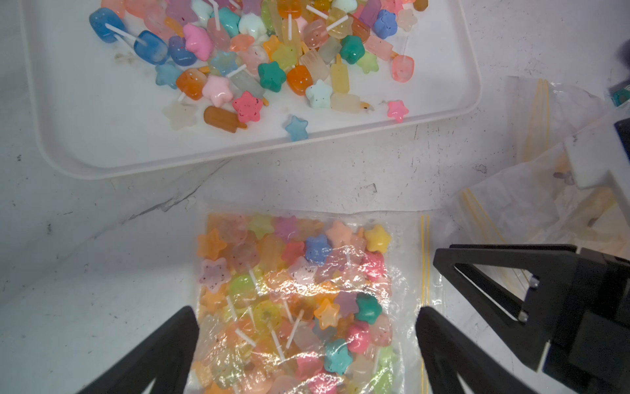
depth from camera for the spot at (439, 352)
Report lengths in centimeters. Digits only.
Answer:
8.0
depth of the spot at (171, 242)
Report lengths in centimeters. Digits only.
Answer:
17.2
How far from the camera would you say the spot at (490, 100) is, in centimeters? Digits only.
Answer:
24.7
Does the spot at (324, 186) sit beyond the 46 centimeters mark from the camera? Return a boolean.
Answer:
False
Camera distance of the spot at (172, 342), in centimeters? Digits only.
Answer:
7.9
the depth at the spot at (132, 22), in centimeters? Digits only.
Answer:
17.7
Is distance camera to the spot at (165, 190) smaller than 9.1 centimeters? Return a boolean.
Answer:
False
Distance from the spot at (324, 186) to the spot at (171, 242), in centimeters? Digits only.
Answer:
13.0
